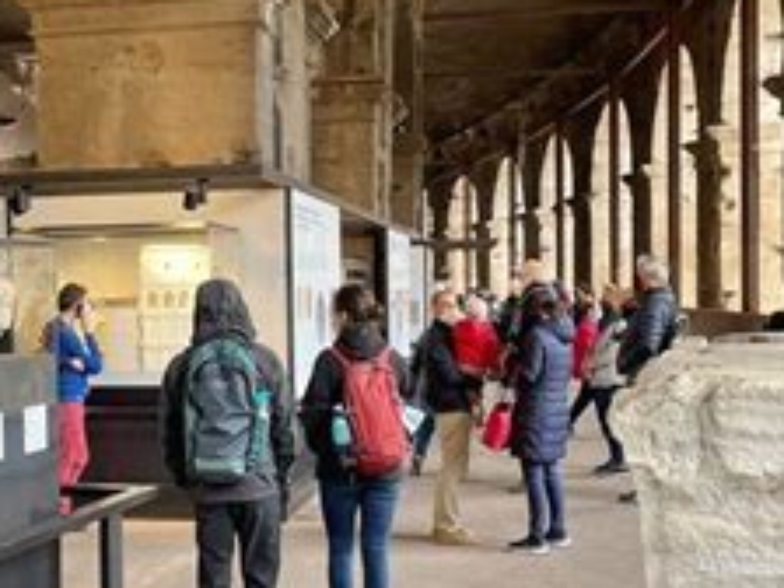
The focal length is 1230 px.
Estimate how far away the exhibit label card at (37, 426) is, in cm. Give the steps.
Edges: (35, 404), (36, 453)
Physical size ≈ 21.4 cm
Size in the image = √((36 − 35)² + (453 − 404)²) = 49 px
Distance from the camera = focal length × physical size ÷ size in the image = 1230 × 21.4 ÷ 49 = 537.2 cm
